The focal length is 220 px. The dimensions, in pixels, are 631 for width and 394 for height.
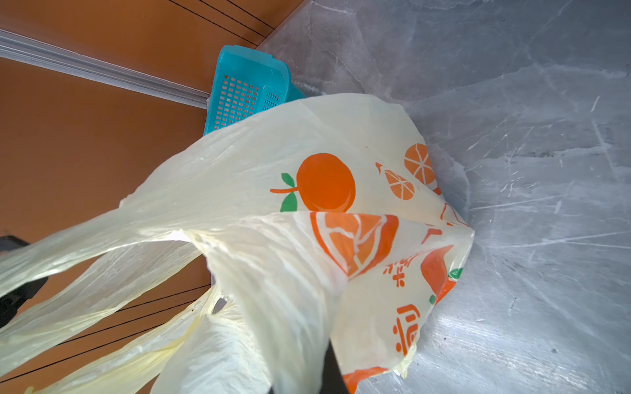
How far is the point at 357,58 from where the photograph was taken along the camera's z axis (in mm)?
354

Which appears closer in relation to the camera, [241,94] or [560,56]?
[560,56]

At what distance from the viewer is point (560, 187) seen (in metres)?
0.201

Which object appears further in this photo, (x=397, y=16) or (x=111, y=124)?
(x=111, y=124)

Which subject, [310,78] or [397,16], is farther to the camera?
[310,78]

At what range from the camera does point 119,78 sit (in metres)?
0.640

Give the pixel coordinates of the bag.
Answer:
[273, 190]

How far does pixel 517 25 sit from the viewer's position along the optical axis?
223 millimetres

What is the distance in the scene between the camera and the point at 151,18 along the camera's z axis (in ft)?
1.572

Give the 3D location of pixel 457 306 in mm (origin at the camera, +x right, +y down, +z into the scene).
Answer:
(172, 123, 255)

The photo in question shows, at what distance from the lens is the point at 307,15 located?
0.433m

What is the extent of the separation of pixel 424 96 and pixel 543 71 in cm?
10.5

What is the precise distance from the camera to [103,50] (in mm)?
562

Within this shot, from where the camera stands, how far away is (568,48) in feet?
0.653

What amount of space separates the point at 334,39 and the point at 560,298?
1.407 ft

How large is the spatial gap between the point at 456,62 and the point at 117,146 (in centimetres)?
81.9

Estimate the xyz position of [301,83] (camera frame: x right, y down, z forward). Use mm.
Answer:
(-15, -205, 444)

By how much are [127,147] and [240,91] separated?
419mm
